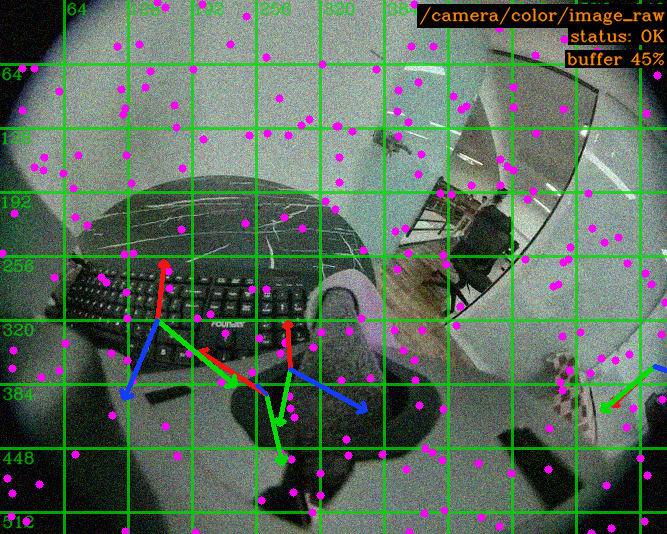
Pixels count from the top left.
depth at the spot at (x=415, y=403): 4.1 centimeters
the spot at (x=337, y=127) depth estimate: 57.3 centimeters
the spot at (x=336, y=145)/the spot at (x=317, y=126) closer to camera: The spot at (x=317, y=126)
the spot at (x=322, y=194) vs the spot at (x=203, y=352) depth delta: 67.6 centimeters
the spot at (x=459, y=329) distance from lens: 114.9 centimeters
